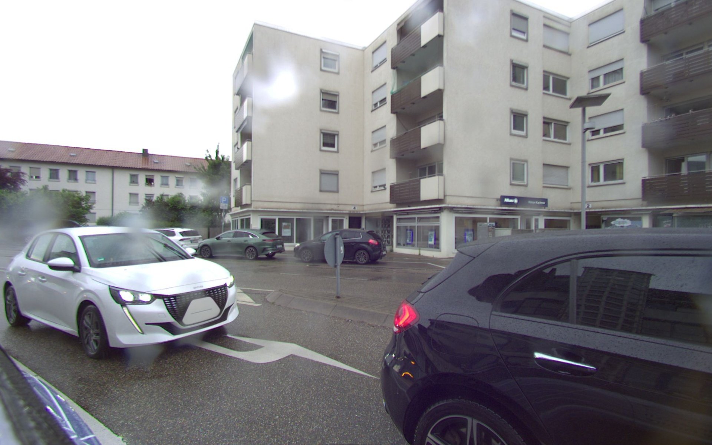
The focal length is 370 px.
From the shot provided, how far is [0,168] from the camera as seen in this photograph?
44.3 m

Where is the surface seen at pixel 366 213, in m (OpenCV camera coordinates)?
(1.10, -0.55, 25.72)

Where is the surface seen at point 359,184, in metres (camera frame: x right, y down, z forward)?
(0.67, -2.59, 26.93)

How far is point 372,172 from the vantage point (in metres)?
26.0

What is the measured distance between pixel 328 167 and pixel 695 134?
19760mm

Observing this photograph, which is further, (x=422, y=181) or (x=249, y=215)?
(x=249, y=215)

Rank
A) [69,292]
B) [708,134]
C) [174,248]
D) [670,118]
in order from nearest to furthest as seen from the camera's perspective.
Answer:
1. [69,292]
2. [174,248]
3. [708,134]
4. [670,118]

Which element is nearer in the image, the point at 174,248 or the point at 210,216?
the point at 174,248

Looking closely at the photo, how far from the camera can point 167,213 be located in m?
36.0

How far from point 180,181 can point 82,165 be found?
1160 cm

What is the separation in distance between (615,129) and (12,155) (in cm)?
6331

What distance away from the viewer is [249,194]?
23604 mm

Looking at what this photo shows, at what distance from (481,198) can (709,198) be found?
10.1 metres

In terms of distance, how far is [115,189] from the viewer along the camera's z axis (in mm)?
49900

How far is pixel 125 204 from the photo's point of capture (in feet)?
165

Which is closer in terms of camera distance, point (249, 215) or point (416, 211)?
point (416, 211)

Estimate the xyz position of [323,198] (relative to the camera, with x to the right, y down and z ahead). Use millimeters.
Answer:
(-1878, -1536, 25630)

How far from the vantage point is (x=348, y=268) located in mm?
15139

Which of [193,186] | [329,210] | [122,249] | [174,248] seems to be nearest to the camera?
[174,248]

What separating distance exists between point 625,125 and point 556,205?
8607 mm

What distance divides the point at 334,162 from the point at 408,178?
5.60 meters

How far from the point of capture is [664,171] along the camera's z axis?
791 inches

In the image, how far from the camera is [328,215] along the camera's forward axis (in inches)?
1015
